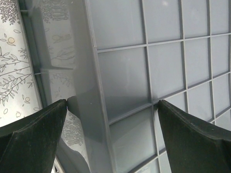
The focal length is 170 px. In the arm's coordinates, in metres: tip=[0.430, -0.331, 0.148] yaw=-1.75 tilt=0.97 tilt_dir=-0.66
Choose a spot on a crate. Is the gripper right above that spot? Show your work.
Crate: pixel (167, 52)
Spot straight below the gripper: (112, 102)
Error right in the picture ≈ 0.038 m
Error up in the picture ≈ 0.044 m
Picture right, in the arm's axes = (cos(yaw), sin(yaw)) = (cos(-1.75), sin(-1.75)) = (-0.178, -0.984)
Picture up, in the arm's axes = (-sin(yaw), cos(yaw)) = (0.984, -0.178)
Move = error right × picture right + error up × picture up = 0.038 × (-0.178, -0.984) + 0.044 × (0.984, -0.178) = (0.037, -0.045) m
New position = tip + move = (0.430, -0.331) + (0.037, -0.045) = (0.467, -0.376) m
Distance to move = √(0.037² + (-0.045)²) = 0.058 m
Lined up (within 0.02 m)? 0.058 ≥ 0.02, so no
